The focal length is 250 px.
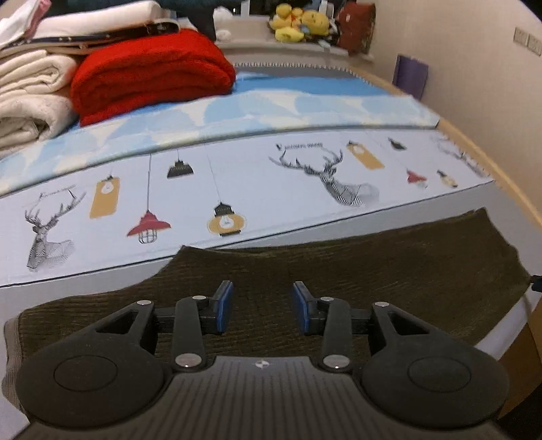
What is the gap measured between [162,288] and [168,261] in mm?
73

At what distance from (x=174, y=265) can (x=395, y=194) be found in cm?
47.4

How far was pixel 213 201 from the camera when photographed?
462 mm

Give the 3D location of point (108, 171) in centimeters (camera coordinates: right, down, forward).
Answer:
(-37.6, -13.2, 51.5)

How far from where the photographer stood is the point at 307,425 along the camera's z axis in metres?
0.039

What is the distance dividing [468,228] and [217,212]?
1.806 feet

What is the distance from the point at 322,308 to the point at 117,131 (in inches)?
31.37

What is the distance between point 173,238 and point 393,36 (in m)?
1.743

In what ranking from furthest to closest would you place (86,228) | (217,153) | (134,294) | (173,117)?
1. (173,117)
2. (217,153)
3. (86,228)
4. (134,294)

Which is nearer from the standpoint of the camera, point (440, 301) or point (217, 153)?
point (440, 301)

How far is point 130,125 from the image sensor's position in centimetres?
66.7

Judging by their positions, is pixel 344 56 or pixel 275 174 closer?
pixel 275 174

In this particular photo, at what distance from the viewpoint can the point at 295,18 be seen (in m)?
1.138

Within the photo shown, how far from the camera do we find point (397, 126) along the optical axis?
0.781 metres

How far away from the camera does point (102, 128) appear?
660mm

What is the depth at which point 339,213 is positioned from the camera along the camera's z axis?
0.459 m

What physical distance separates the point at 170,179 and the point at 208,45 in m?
0.605

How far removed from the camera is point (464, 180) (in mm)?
596

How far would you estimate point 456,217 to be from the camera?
1.544ft

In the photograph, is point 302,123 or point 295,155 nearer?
point 295,155

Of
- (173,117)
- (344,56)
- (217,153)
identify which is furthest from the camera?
(344,56)

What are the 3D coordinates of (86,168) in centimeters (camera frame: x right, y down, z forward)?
(-46.5, -15.3, 52.6)

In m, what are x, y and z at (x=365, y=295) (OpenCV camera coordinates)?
(0.137, 0.094, 0.316)
